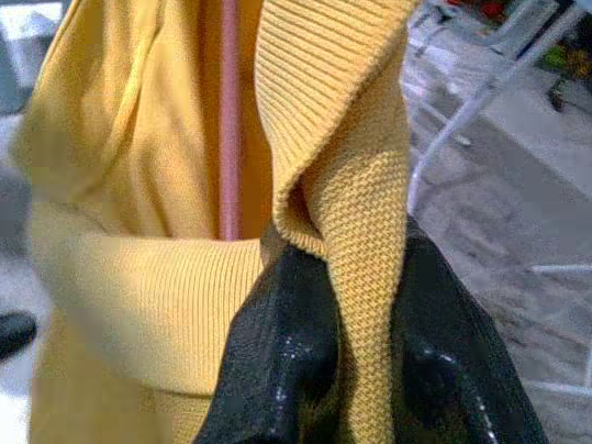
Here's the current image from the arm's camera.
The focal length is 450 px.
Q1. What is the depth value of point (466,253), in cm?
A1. The camera is 116.0 cm from point (466,253).

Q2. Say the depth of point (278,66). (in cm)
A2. Approximately 7.1 cm.

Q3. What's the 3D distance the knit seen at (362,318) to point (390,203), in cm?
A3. It comes to 1.7 cm.

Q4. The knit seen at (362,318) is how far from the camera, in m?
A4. Depth: 0.062 m.

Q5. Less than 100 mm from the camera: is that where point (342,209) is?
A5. Yes.

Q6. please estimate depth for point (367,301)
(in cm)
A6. Maybe 6.2 cm.

